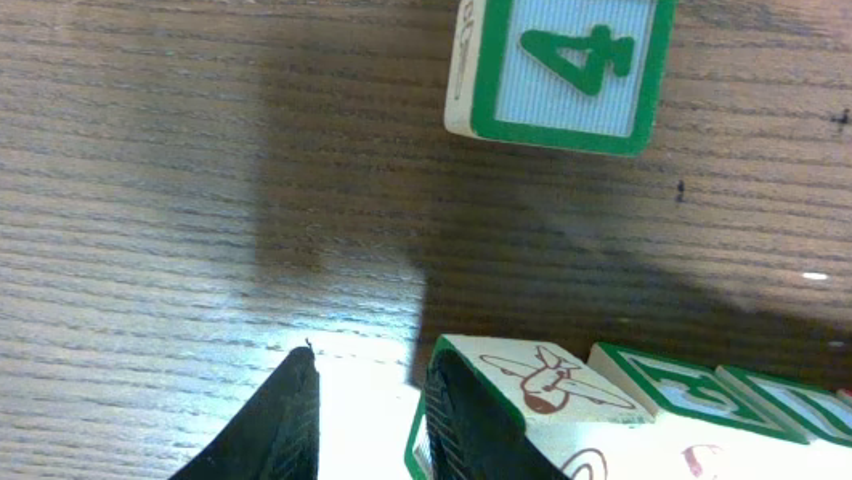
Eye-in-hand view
In the image, to point at the cube at (565, 20), up or down for the end effector?

up

How far does the cube at (565, 20) sit to either side of the jaws (cm)?

right 3.1 cm

After going 3 cm forward, am I still short of the cube at (565, 20)? True or false?

false

